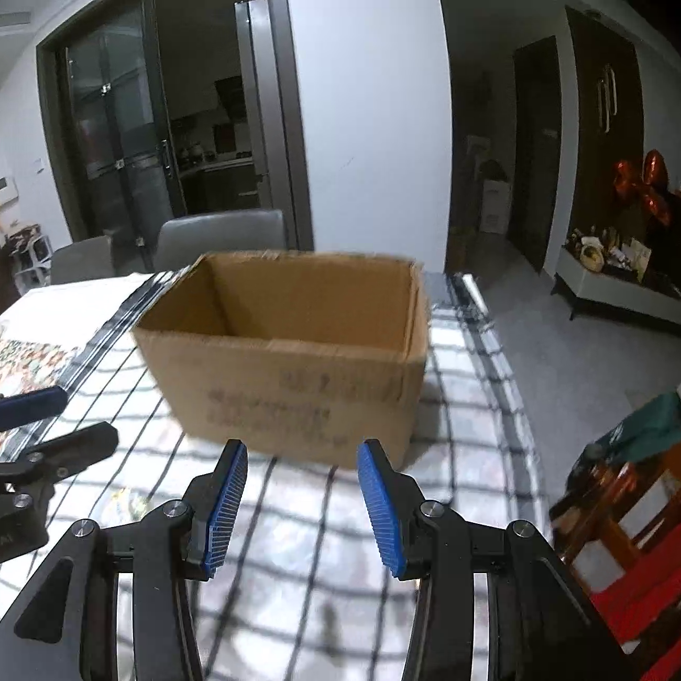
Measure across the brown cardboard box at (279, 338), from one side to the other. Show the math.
True span ~ 20.2 cm
Opposite edges: (273, 454), (285, 253)
Span in the image = sqrt((285 - 273)**2 + (454 - 253)**2) = 201 px
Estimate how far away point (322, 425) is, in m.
0.251
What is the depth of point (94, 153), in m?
1.305
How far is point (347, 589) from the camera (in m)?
0.209
